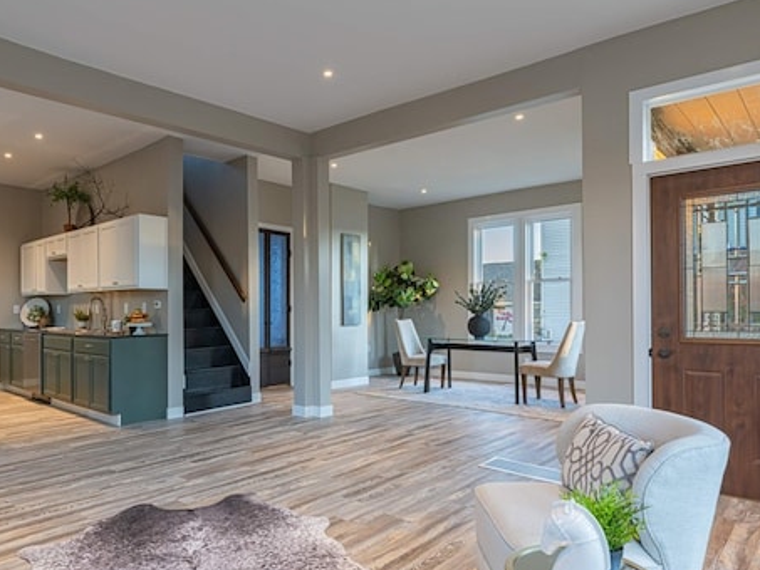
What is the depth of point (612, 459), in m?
1.990
